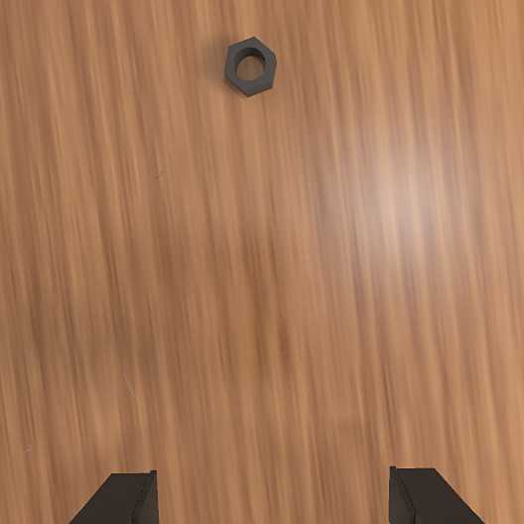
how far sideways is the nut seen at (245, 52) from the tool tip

left 0.7 cm

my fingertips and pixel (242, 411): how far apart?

about 5.6 cm

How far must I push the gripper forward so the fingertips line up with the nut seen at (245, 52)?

about 6.4 cm

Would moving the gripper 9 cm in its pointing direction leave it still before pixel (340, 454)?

no

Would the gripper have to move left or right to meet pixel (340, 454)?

right

